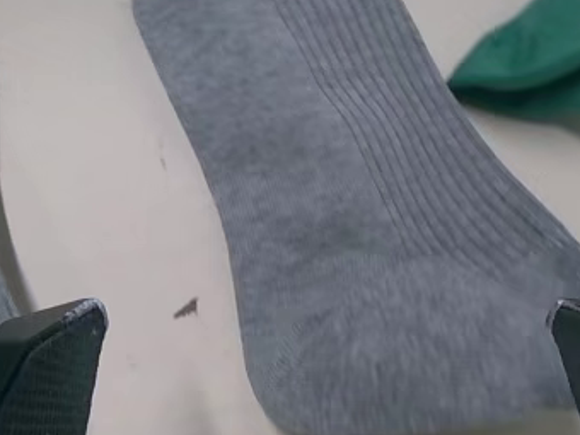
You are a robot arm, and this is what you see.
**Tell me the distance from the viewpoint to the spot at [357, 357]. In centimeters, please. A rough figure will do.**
14

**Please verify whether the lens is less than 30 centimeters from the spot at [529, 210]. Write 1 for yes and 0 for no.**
1

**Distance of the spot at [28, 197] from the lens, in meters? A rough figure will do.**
0.17

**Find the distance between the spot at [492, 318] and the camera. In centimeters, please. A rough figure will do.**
14

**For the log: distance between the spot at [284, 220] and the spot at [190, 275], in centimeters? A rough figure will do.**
3

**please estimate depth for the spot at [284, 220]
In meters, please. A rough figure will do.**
0.16

